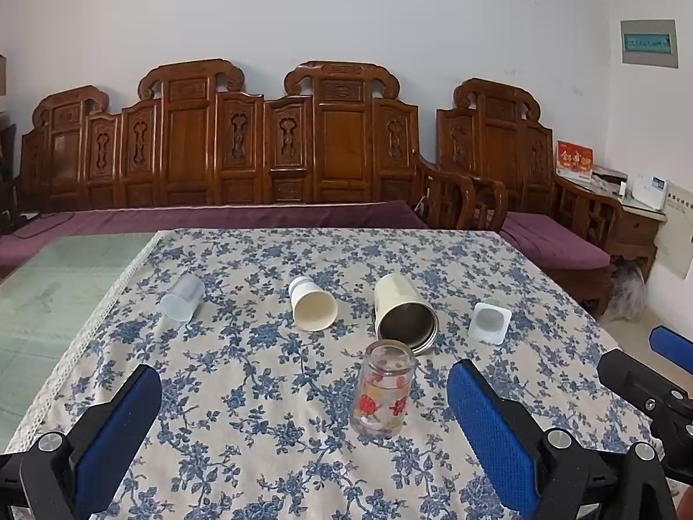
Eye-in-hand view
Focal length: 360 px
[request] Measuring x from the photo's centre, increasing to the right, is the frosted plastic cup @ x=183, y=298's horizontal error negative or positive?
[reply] negative
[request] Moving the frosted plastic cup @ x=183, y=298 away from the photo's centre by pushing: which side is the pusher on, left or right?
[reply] right
